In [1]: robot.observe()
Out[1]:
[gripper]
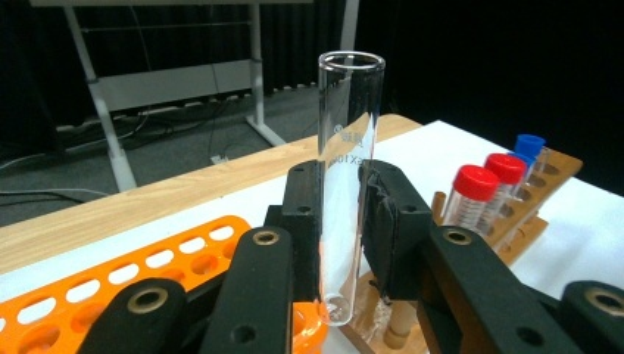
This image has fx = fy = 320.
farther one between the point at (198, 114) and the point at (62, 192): point at (198, 114)
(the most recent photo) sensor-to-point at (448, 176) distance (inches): 16.1
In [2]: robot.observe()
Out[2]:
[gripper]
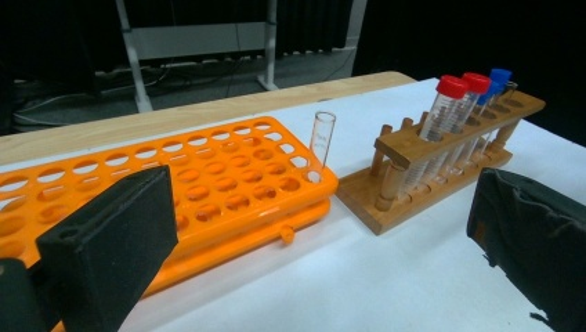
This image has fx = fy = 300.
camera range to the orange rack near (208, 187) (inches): 9.1
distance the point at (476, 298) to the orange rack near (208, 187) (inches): 8.9
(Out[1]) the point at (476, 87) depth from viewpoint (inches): 41.5
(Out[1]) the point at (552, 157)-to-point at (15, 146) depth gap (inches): 43.6
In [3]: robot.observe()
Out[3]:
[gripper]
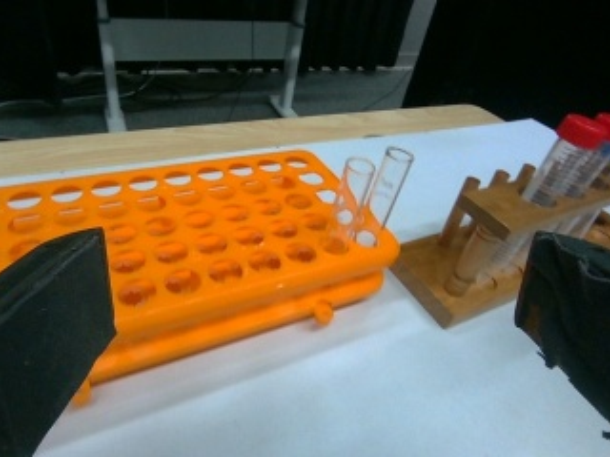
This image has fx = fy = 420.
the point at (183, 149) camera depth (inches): 16.8
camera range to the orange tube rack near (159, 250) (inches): 8.6
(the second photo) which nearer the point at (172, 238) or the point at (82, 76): point at (172, 238)
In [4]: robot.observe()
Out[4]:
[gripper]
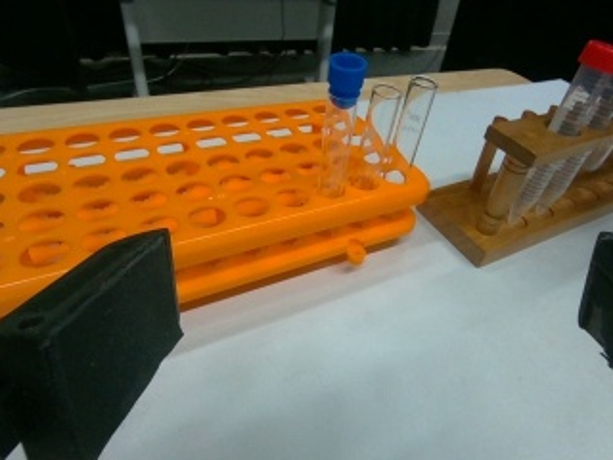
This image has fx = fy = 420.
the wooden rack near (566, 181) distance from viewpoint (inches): 10.5
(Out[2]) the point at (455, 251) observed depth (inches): 10.5
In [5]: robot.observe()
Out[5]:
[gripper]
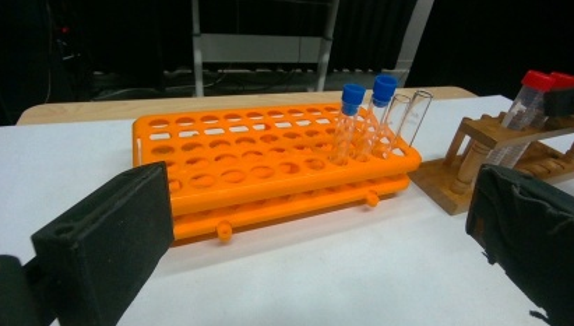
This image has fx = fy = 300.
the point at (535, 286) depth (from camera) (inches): 2.6
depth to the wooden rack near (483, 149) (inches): 10.4
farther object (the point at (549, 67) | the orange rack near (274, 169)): point at (549, 67)
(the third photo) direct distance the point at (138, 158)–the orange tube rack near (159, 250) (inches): 8.4
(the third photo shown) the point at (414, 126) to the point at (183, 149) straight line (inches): 12.4
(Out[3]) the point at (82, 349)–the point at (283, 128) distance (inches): 17.8
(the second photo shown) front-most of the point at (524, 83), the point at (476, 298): point at (476, 298)
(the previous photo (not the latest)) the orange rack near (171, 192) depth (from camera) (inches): 8.6
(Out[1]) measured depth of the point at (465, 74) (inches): 42.3
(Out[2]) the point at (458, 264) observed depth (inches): 10.0
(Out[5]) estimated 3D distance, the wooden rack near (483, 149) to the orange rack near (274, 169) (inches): 7.4
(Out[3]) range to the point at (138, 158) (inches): 15.6
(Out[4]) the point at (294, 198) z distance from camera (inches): 9.0
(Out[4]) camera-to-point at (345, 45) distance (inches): 91.1
